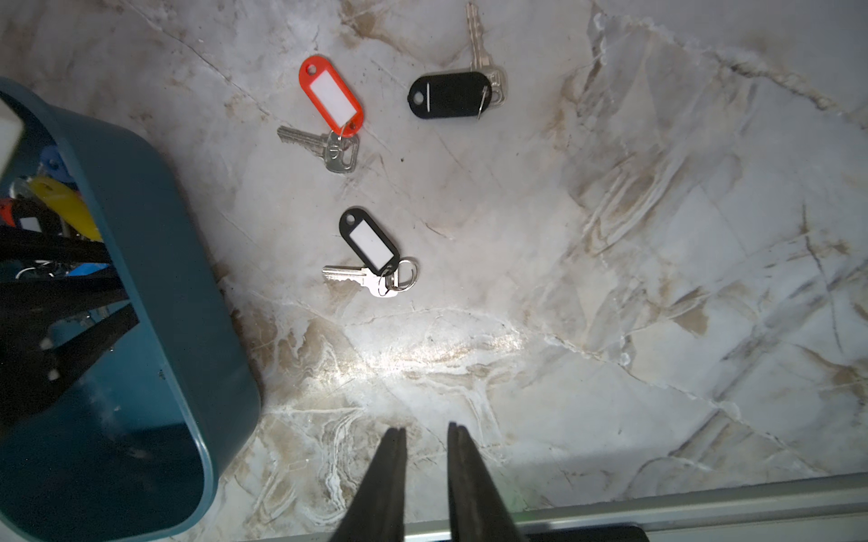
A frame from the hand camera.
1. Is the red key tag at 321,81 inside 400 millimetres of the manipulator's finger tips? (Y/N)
Y
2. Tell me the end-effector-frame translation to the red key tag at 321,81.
left: 66 millimetres; up: 101 millimetres; forward: 149 millimetres
